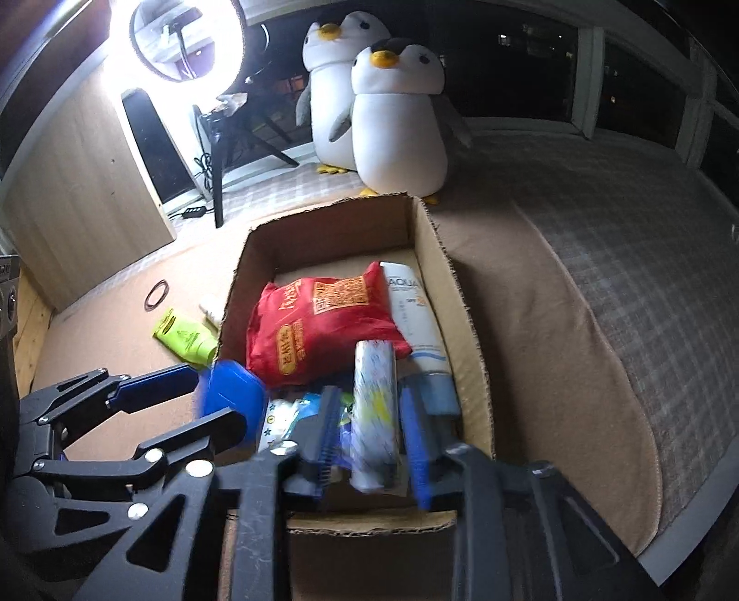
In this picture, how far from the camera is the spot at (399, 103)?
The spot at (399, 103) sits about 0.241 meters away.

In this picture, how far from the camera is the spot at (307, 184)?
The spot at (307, 184) sits about 0.435 meters away.

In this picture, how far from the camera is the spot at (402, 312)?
The spot at (402, 312) sits about 0.221 meters away.

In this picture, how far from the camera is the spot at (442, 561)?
The spot at (442, 561) sits about 0.147 meters away.

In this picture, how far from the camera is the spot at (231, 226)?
The spot at (231, 226) sits about 0.409 meters away.

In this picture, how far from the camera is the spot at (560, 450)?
The spot at (560, 450) sits about 0.173 meters away.

